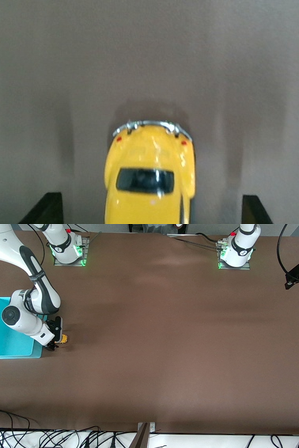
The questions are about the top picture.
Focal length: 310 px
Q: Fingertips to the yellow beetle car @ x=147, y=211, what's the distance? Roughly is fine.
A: My estimate: 30 mm.
